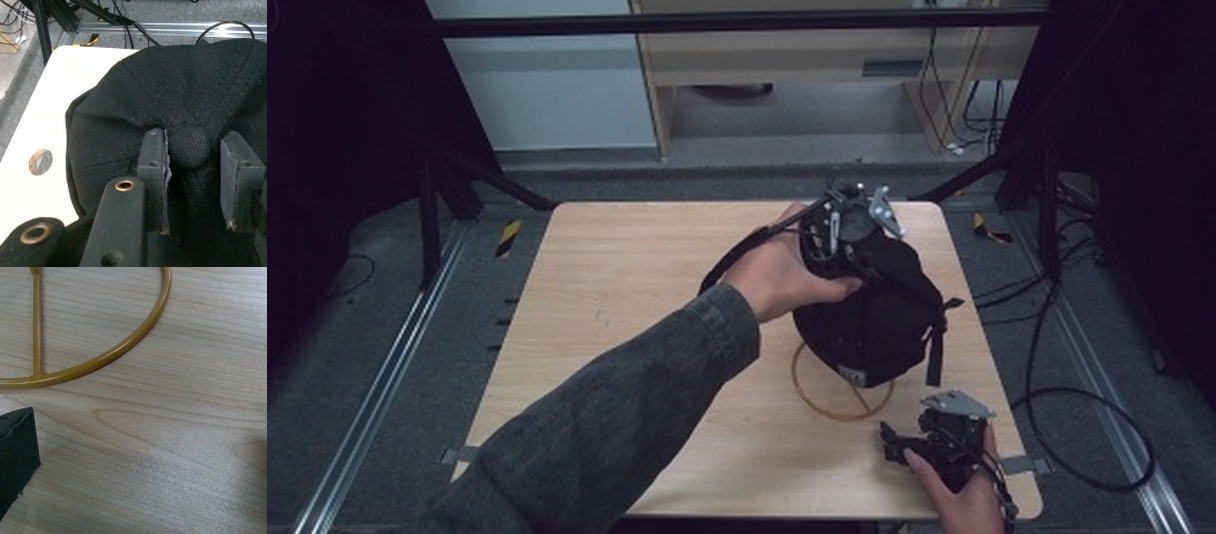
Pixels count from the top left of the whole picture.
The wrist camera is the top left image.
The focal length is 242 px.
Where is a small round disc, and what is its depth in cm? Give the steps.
Location: (41, 162)
Edges: (29, 170), (51, 154)
Span in the image = sqrt((51 - 29)^2 + (170 - 154)^2) = 27 px
True span: about 5.0 cm
Depth = focal length * true span / span in the image = 242 * 5.0 / 27 = 44.8 cm
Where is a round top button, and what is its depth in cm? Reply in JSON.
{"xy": [189, 146], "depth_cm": 9.2}
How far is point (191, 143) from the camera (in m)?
0.09
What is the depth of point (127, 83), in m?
0.12
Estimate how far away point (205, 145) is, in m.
0.09
